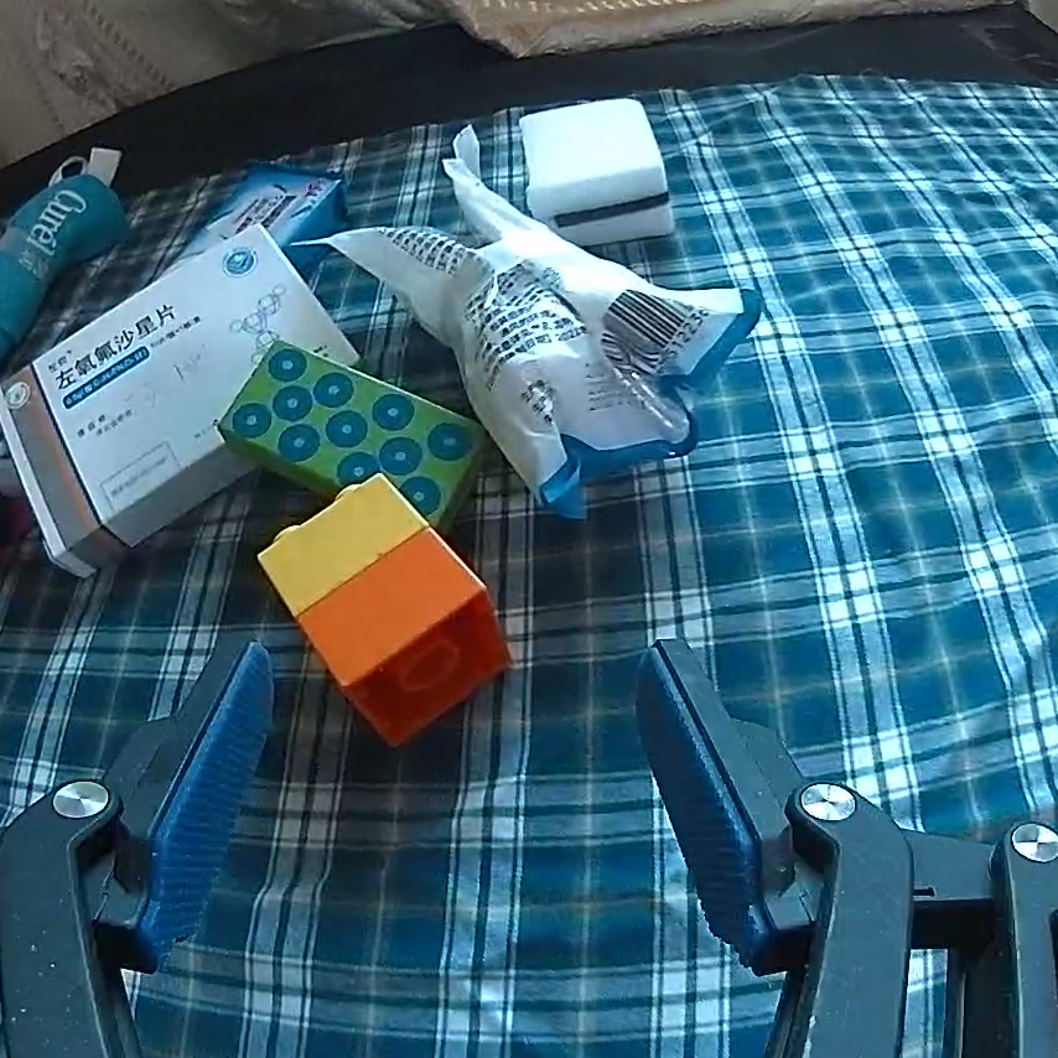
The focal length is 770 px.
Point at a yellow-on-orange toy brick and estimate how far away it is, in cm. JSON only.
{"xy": [395, 615], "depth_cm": 13.6}
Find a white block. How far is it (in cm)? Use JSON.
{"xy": [595, 156], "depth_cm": 23.1}
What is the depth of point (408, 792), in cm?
14.4
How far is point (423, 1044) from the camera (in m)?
0.109
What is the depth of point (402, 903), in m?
0.128
